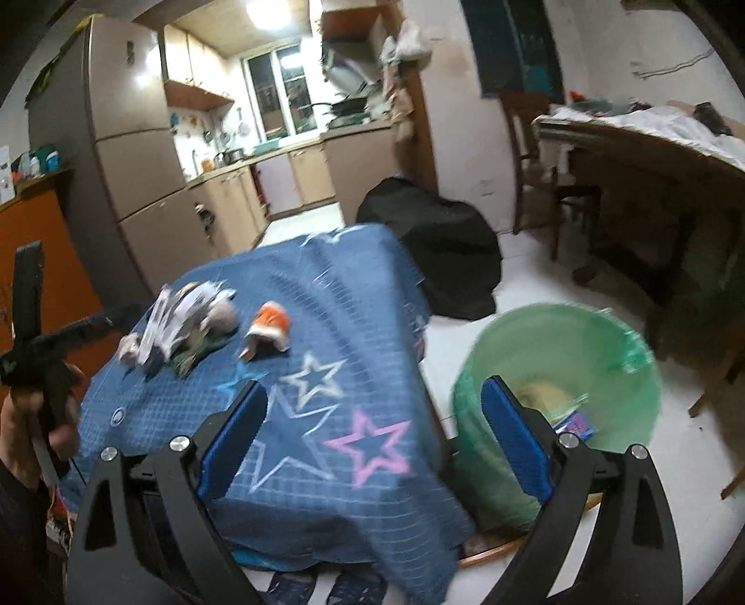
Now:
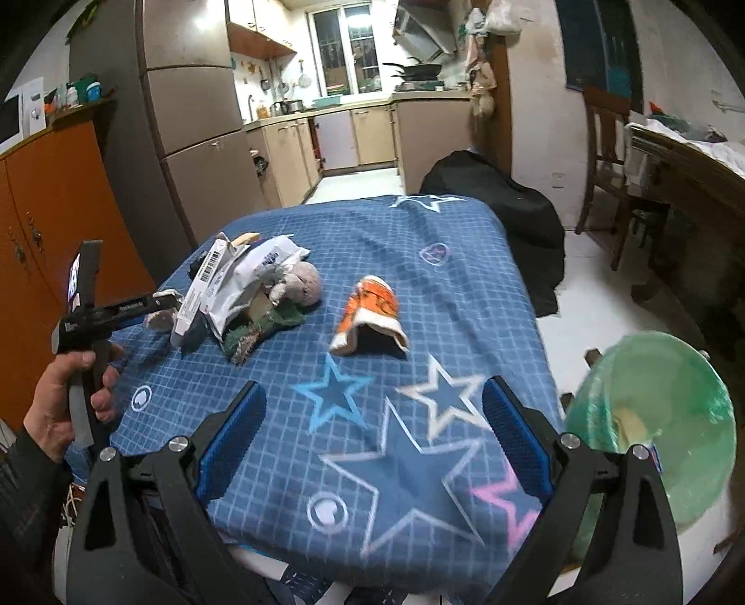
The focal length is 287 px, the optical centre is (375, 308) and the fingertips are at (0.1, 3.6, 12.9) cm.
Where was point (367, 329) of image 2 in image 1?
[257, 339]
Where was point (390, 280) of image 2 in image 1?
[289, 304]
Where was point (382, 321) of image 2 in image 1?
[266, 331]
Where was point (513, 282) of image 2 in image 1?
[384, 289]
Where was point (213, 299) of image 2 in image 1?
[161, 335]
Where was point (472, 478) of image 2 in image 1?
[329, 433]
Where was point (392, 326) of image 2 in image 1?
[272, 334]
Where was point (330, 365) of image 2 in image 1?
[240, 368]
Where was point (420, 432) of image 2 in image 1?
[293, 404]
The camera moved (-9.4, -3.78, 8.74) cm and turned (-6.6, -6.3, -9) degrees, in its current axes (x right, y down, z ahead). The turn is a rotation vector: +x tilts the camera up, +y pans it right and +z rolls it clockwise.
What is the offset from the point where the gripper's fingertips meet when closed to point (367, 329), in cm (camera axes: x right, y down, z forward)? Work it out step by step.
Same point in image 1: (257, 339)
Lens distortion: too large to triangulate
Estimated depth ≈ 27.4 cm
Right of the camera = (x − centre x) × depth ÷ focal length = (367 − 375) × 27.4 ÷ 287 = -0.8 cm
Down from the camera = (y − centre y) × depth ÷ focal length = (329 − 308) × 27.4 ÷ 287 = 2.0 cm
From the fingertips = (right, down, depth) − fingertips = (-0.8, 2.0, 27.4) − (0.1, 3.6, 12.9) = (-0.9, -1.6, 14.5) cm
Would closing now pinch that exact spot? no
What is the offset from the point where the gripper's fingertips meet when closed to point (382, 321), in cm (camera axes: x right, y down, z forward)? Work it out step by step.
Same point in image 1: (266, 331)
Lens distortion: too large to triangulate
Estimated depth ≈ 23.8 cm
Right of the camera = (x − centre x) × depth ÷ focal length = (382 − 375) × 23.8 ÷ 287 = 0.6 cm
Down from the camera = (y − centre y) × depth ÷ focal length = (321 − 308) × 23.8 ÷ 287 = 1.1 cm
From the fingertips = (right, down, depth) − fingertips = (0.6, 1.1, 23.8) − (0.1, 3.6, 12.9) = (0.5, -2.5, 10.9) cm
Would closing now pinch that exact spot? no
